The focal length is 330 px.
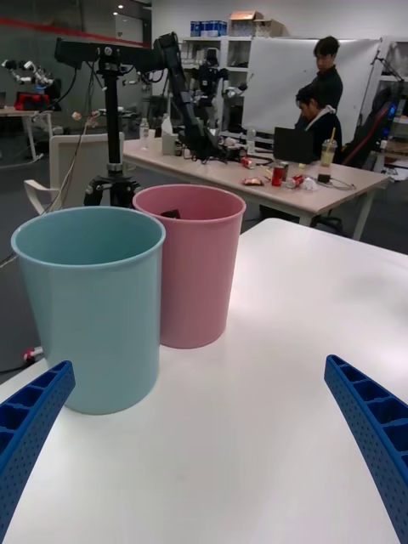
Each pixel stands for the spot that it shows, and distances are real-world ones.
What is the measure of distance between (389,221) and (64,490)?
4.074m

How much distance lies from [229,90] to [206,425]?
5457mm

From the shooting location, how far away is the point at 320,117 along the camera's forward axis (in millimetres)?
2631

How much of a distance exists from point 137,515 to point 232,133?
24.441ft

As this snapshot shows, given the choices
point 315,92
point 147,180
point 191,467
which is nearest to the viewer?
point 191,467

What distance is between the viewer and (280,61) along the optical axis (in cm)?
562.6

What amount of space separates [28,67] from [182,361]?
597.2cm

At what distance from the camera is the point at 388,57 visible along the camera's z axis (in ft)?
17.945

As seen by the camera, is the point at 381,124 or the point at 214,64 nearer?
the point at 381,124

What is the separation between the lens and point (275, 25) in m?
6.027

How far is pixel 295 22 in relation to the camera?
6033mm

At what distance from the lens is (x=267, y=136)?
6.528m

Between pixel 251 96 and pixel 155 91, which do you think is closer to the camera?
pixel 251 96

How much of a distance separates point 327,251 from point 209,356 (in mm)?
525

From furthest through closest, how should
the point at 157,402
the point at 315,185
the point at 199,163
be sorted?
the point at 199,163
the point at 315,185
the point at 157,402

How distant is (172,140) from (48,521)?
2.219 metres

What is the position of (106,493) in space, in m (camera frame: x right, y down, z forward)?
(-0.100, 0.230, 0.347)

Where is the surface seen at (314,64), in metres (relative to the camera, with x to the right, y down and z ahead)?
(1.793, -3.366, 5.304)

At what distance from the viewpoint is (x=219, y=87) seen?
17.785 ft

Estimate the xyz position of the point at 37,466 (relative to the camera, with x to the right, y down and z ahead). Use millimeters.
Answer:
(-181, 212, 365)

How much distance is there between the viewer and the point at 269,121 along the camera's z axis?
6.115 metres

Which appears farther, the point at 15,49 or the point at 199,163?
the point at 15,49

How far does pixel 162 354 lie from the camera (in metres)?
0.526
